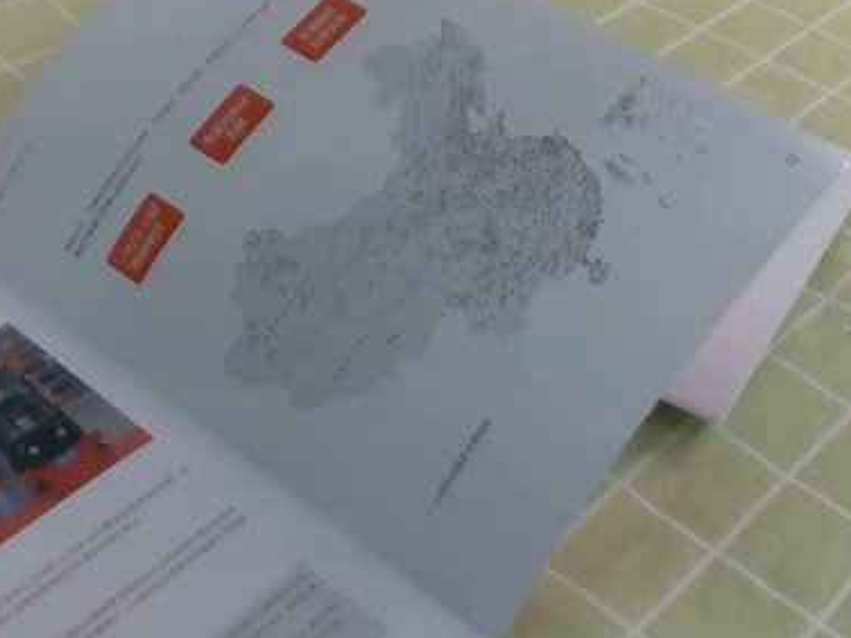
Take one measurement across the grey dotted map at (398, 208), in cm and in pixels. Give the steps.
True size: about 12.9 cm
Endpoints: (238, 274), (567, 140)
Size in pixels = sqrt((567 - 238)^2 + (274 - 140)^2) = 355 px
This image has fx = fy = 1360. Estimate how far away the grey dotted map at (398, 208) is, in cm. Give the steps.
Depth = focal length * true size / size in pixels = 1360 * 12.9 / 355 = 49.4 cm
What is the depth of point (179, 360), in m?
0.500
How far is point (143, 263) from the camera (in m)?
0.517
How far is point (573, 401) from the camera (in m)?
0.447
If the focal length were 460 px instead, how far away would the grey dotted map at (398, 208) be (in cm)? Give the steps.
Depth = focal length * true size / size in pixels = 460 * 12.9 / 355 = 16.7 cm
